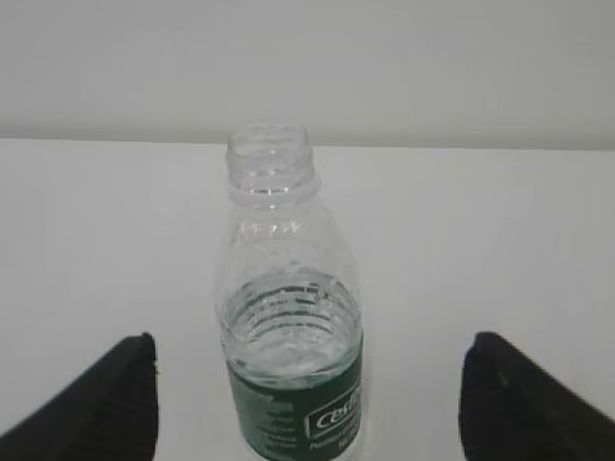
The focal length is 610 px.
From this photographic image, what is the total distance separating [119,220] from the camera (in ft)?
1.56

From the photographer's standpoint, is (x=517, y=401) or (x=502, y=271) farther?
(x=502, y=271)

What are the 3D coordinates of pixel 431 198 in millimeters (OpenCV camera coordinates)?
(96, -25, 471)

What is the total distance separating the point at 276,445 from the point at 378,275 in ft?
0.54

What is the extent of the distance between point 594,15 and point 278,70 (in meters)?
0.25

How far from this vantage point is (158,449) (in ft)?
1.05

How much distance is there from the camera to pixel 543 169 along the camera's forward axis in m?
0.49

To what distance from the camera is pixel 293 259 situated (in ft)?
0.77

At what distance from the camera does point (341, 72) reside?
20.18 inches

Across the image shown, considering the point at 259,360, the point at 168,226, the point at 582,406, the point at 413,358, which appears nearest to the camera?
the point at 582,406

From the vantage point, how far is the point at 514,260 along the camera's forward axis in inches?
16.17

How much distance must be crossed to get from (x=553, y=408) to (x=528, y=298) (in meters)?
0.31

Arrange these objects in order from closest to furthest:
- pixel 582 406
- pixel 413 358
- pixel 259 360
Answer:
pixel 582 406, pixel 259 360, pixel 413 358

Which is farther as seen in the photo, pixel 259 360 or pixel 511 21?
pixel 511 21

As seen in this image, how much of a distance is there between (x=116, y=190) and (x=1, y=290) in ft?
0.40

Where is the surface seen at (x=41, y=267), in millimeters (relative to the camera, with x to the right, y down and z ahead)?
(-190, 27, 438)

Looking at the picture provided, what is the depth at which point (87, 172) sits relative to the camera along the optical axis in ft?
1.74

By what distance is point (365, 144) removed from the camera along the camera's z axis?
558mm

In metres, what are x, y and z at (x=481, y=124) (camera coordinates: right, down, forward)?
(0.151, -0.092, 0.531)

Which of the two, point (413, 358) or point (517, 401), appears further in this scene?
point (413, 358)

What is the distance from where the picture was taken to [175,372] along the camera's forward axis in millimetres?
359

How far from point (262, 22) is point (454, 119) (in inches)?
7.19

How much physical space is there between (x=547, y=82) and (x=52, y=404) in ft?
1.61
